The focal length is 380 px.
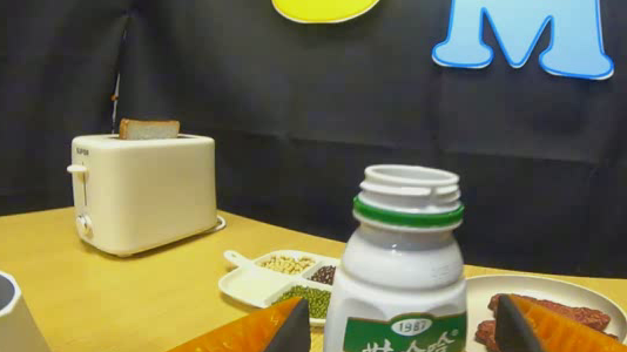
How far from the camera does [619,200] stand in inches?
18.58

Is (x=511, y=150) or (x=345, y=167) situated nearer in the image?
(x=511, y=150)

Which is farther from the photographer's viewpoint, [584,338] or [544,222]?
[544,222]

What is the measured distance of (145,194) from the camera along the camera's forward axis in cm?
48.3

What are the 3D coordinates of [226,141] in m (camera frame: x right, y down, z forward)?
(-0.184, -0.079, 0.782)

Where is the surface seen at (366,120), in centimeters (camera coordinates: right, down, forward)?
(9.0, -10.9, 64.9)

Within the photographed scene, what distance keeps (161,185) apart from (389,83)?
40.8 cm

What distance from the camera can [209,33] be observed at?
78.2cm

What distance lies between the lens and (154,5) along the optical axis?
83.8 centimetres

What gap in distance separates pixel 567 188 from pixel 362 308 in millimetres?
551

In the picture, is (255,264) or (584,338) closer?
(584,338)

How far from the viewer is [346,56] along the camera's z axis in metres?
0.65

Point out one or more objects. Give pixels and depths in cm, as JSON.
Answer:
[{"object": "cream toaster", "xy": [145, 191], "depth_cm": 48.3}, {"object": "white bottle", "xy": [396, 327], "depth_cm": 11.1}]

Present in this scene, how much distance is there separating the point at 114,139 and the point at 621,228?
821 millimetres

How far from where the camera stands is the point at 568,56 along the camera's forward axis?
0.49 meters

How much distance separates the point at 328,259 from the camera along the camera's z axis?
1.461 feet

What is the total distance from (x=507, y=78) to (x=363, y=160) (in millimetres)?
291

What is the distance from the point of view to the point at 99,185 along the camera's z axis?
44.4 cm
